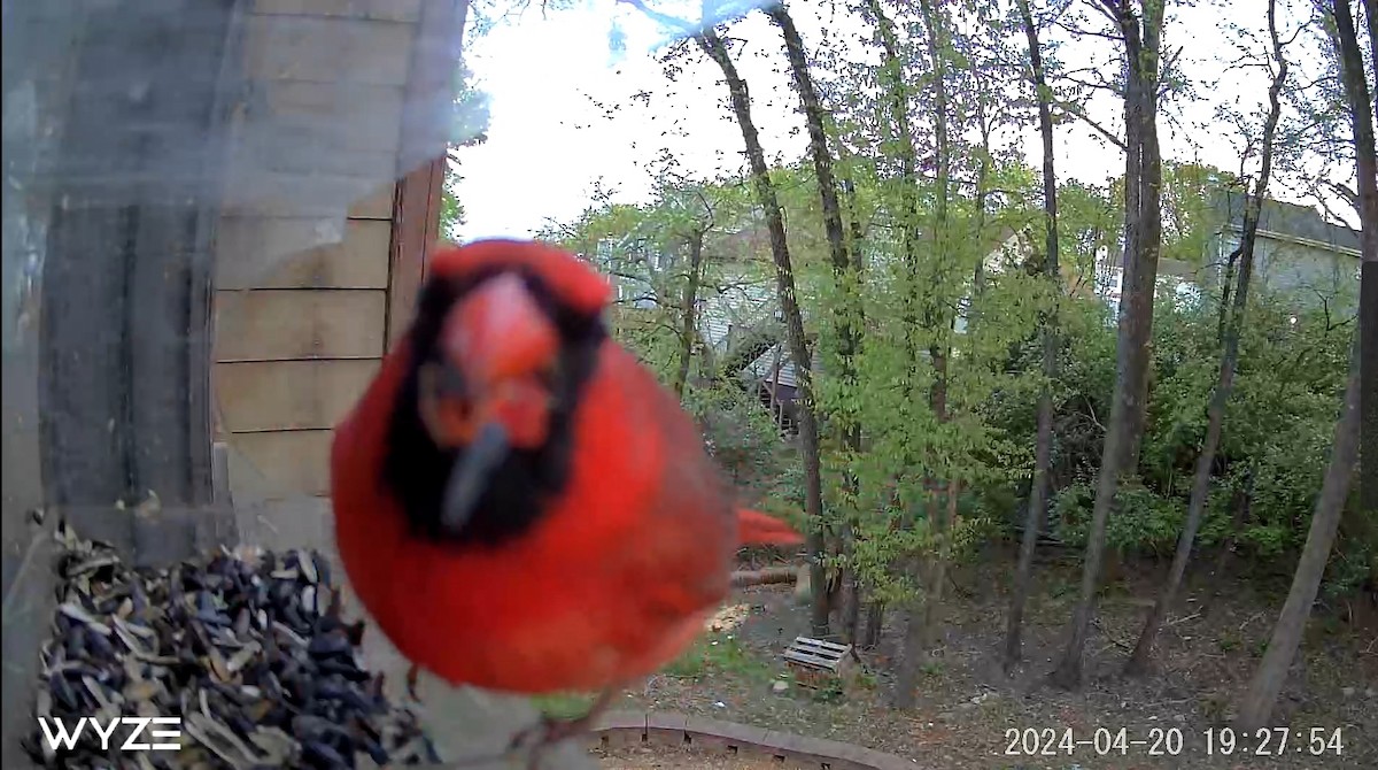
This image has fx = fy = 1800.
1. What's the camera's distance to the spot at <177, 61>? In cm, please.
40.4 cm, roughly.
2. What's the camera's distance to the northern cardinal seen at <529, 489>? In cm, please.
37.9 cm, roughly.
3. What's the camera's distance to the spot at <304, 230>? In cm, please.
43.6 cm, roughly.
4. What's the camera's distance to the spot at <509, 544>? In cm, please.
38.0 cm, roughly.
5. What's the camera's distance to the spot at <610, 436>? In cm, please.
38.5 cm, roughly.
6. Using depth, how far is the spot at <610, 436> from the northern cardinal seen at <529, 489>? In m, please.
Approximately 0.021 m.
